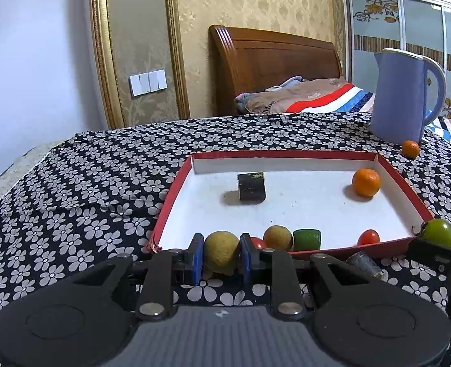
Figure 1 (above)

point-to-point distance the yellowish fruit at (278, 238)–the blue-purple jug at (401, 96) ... 49.1 centimeters.
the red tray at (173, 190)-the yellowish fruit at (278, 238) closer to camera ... The yellowish fruit.
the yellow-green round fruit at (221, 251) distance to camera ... 13.4 centimeters.
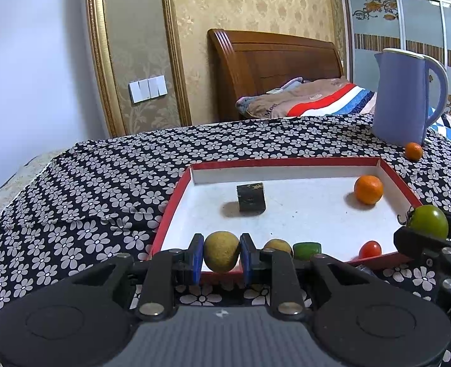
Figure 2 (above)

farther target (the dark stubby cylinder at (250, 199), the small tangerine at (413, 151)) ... The small tangerine.
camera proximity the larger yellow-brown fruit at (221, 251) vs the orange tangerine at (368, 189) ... The larger yellow-brown fruit.
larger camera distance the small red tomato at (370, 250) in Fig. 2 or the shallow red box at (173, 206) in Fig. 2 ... The shallow red box.
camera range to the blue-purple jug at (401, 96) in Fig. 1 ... 41.8 centimeters.
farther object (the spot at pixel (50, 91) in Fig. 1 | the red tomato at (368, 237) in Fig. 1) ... The spot at pixel (50, 91) in Fig. 1.
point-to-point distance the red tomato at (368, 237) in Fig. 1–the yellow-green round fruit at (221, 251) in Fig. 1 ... 16.8 centimeters.
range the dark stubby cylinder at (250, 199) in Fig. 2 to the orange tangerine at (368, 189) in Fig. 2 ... 16.3 centimeters.
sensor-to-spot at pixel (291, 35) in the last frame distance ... 154.0 centimeters.
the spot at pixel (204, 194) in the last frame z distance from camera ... 34.7 centimeters.
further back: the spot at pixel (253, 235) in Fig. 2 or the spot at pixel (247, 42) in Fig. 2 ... The spot at pixel (247, 42) in Fig. 2.
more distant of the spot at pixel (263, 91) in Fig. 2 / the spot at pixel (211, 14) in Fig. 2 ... The spot at pixel (263, 91) in Fig. 2.
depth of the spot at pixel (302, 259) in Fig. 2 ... 20.7 centimeters.
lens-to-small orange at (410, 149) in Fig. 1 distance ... 39.2 centimeters.
